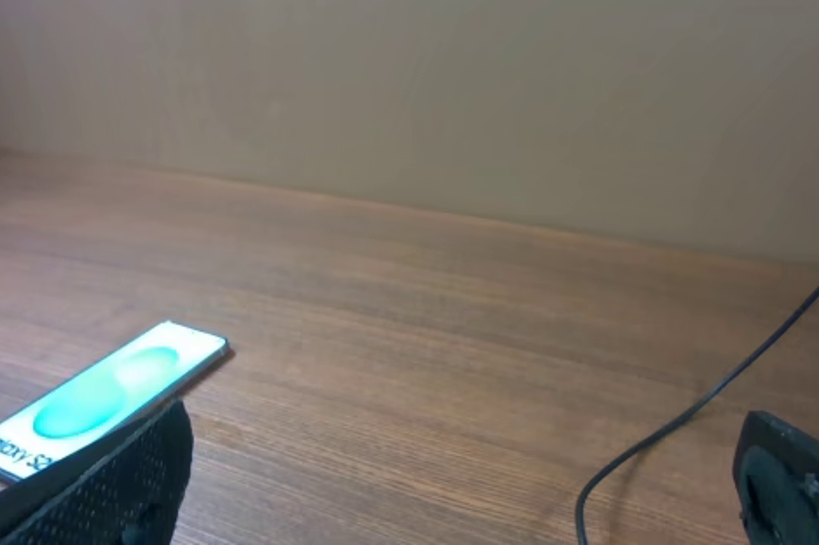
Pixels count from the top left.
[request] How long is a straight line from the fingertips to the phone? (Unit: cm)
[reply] 36 cm
